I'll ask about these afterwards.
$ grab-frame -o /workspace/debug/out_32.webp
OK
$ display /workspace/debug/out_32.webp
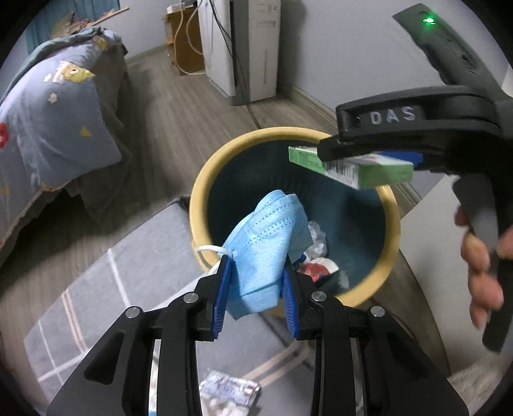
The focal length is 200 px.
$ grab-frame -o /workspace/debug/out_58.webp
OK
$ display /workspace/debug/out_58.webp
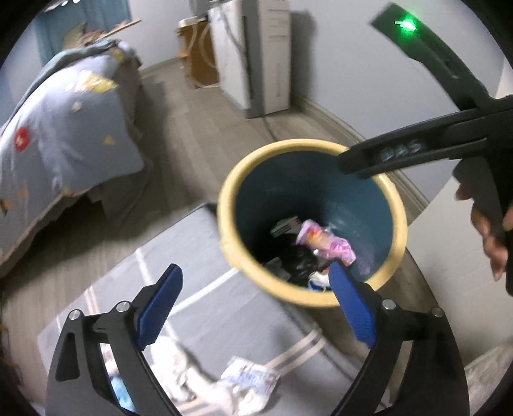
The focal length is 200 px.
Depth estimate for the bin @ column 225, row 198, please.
249mm

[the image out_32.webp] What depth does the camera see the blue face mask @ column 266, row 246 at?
111mm

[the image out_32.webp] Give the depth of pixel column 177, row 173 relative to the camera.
583mm

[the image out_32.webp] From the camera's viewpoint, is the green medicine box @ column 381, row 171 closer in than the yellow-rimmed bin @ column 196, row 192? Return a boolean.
True

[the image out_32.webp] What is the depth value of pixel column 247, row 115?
740mm

